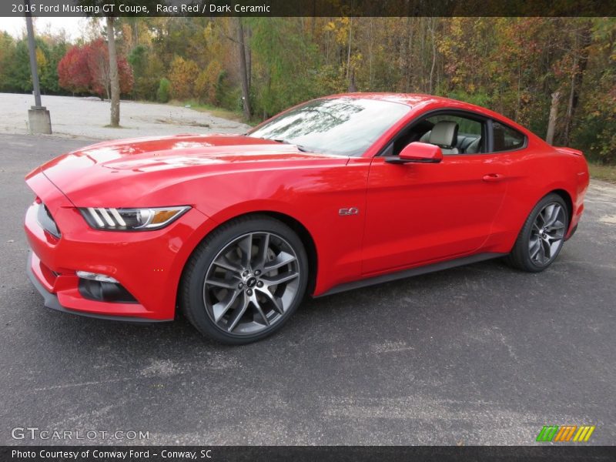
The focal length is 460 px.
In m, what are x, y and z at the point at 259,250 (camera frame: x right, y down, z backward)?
(-0.28, 0.11, -2.67)

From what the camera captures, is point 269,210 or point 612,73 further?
point 612,73

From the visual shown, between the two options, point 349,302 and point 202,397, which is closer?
point 202,397

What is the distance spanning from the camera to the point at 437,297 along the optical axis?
3.59m

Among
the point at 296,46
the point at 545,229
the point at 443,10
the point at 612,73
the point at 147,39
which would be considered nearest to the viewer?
the point at 545,229

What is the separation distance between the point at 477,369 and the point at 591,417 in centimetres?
58

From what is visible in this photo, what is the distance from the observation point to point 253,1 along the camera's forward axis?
20.7 m

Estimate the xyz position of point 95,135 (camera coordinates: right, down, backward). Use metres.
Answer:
(-6.72, -3.00, -14.48)

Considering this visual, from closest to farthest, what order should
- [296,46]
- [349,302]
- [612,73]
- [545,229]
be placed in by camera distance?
1. [349,302]
2. [545,229]
3. [612,73]
4. [296,46]

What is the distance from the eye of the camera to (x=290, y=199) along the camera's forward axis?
2639 millimetres

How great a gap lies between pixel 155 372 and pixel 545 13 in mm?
15140

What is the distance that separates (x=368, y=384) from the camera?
2.44m

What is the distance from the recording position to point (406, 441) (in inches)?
80.6

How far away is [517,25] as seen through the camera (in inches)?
557

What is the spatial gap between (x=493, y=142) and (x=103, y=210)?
3022 millimetres

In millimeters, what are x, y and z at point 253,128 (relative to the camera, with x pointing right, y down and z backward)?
(-501, -942, -4238)

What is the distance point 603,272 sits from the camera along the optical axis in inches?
172

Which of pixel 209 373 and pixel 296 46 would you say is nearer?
pixel 209 373

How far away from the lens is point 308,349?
8.96 ft

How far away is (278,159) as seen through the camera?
9.13ft

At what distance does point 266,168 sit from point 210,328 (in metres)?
0.95

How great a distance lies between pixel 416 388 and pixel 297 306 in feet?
2.84

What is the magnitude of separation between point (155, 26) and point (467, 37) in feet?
166
